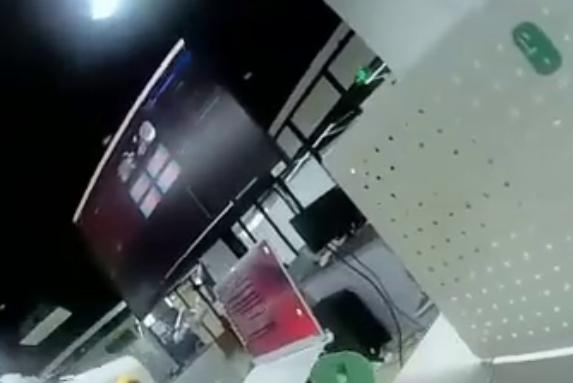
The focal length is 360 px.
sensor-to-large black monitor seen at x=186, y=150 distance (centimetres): 65.3
